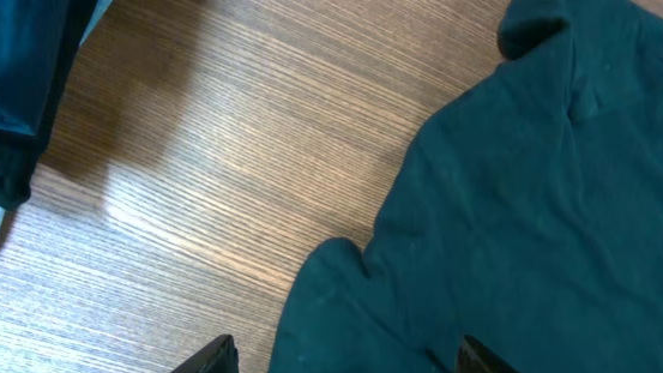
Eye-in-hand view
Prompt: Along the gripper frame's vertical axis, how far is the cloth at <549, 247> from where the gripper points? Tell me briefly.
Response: Move the gripper 6.2 centimetres down.

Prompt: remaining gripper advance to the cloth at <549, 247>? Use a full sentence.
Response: The approach depth from the fingertips to the cloth at <549, 247> is about 15.5 centimetres.

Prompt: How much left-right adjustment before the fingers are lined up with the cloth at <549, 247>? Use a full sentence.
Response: With respect to the gripper tips, the lateral displacement of the cloth at <549, 247> is 13.6 centimetres to the right.

